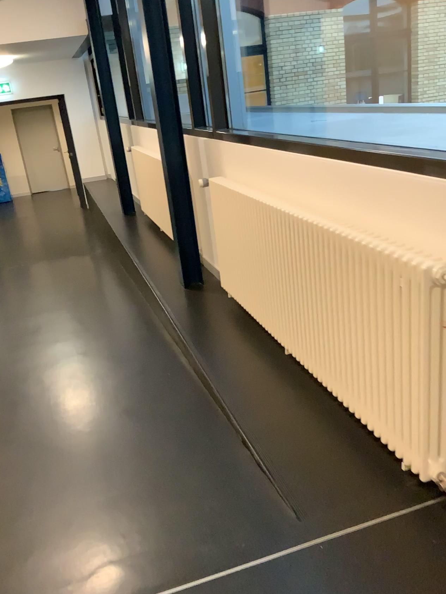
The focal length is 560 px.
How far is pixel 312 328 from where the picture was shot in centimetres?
246

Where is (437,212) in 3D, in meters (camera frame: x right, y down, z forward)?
(0.64, -0.25, 1.68)

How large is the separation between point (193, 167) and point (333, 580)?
3.25 meters

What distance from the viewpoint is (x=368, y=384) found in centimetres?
207

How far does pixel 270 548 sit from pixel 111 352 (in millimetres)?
2127

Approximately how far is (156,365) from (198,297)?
81 centimetres

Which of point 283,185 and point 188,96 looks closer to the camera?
point 283,185

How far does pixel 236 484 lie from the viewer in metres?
2.11

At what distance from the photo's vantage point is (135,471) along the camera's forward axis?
2295 millimetres

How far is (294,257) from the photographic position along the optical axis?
2.51 m

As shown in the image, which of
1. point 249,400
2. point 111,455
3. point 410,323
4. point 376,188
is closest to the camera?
point 410,323

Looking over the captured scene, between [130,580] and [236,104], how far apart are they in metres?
2.92

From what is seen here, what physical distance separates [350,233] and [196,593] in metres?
1.28

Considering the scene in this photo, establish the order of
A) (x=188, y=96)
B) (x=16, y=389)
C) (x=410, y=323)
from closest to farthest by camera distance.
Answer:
1. (x=410, y=323)
2. (x=16, y=389)
3. (x=188, y=96)

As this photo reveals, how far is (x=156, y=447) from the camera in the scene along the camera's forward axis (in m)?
2.45

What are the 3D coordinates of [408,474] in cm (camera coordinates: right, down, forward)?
(66, 63, 202)

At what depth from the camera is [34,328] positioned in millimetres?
4327

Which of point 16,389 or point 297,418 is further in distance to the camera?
point 16,389

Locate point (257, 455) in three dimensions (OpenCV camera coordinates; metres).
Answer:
(0.14, 0.63, 2.25)

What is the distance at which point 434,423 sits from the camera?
179cm

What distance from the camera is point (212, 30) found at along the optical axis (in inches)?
151

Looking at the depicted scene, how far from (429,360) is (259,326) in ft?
5.49
